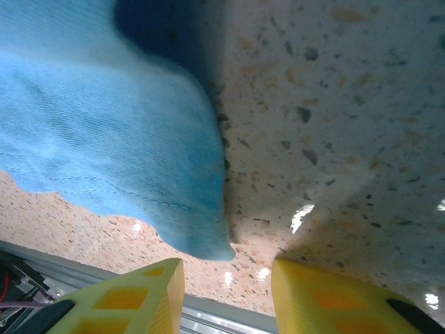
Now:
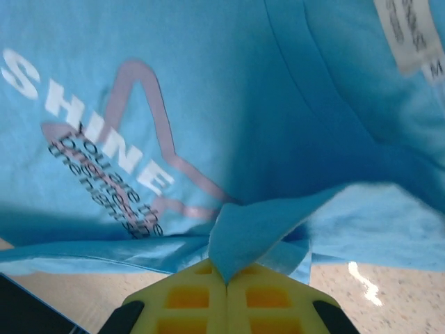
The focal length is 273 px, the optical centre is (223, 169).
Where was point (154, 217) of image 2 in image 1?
out of view
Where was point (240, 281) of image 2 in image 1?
on the gripper
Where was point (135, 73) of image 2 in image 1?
out of view
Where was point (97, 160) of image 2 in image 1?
out of view
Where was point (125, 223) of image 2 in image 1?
out of view
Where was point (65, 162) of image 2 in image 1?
out of view
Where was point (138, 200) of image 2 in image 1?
out of view
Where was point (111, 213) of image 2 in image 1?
out of view
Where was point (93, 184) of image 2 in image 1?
out of view
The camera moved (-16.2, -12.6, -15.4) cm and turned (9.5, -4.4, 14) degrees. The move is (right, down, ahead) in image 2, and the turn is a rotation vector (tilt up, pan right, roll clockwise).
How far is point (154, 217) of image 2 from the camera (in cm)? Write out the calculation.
Match in image 1: out of view, so can't triangulate
Depth ≈ 25.1 cm
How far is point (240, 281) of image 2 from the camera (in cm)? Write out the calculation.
Match in image 1: it moves with the camera, so can't triangulate
Depth ≈ 7.2 cm
